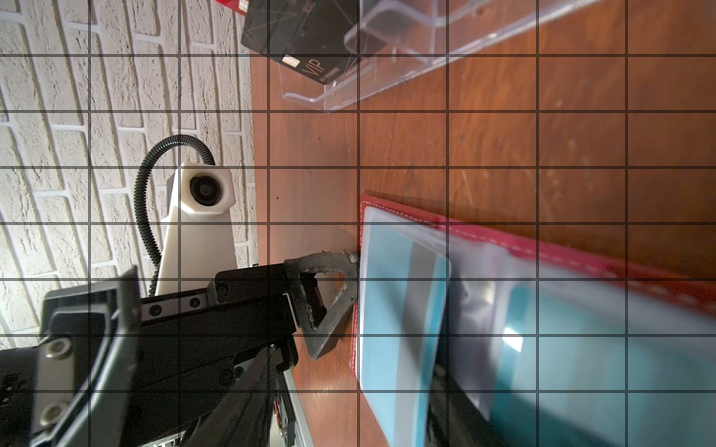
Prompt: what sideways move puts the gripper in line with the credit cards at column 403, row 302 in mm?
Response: 24 right

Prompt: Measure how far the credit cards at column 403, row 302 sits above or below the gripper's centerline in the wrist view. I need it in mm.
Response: 17 up

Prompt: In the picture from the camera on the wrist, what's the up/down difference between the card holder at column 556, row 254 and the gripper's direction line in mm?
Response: 54 up

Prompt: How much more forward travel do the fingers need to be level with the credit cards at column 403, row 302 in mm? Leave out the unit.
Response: 11

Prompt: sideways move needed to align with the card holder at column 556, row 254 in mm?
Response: 51 right

